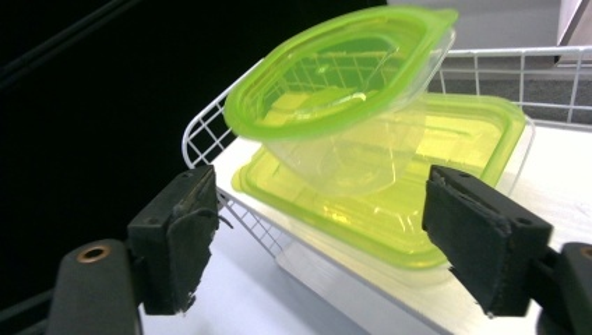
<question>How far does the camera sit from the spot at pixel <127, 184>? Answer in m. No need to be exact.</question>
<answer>1.09 m</answer>
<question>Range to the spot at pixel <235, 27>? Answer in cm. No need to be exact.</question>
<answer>117 cm</answer>
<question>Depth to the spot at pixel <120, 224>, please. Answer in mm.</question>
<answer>1118 mm</answer>
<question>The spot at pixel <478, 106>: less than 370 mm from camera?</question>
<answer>yep</answer>
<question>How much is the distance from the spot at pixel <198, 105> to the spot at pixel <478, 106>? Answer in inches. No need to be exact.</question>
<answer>45 in</answer>
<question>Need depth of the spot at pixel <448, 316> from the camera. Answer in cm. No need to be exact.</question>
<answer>15 cm</answer>
